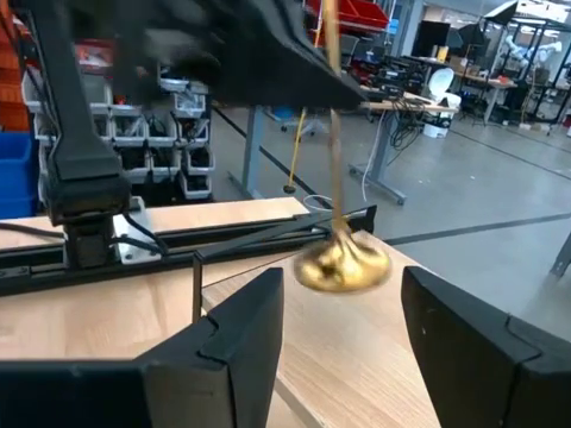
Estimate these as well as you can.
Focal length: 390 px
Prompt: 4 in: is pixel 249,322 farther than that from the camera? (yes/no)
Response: No

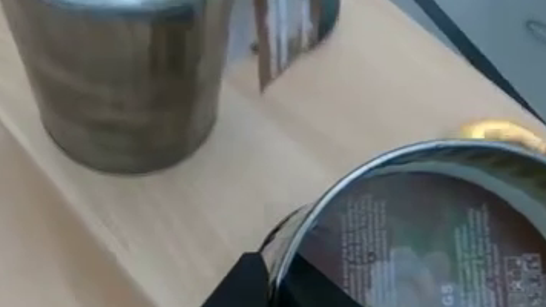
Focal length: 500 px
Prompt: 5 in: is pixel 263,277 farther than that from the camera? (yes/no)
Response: No

